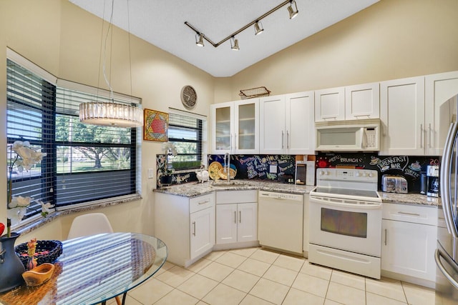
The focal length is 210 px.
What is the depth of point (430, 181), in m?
2.336
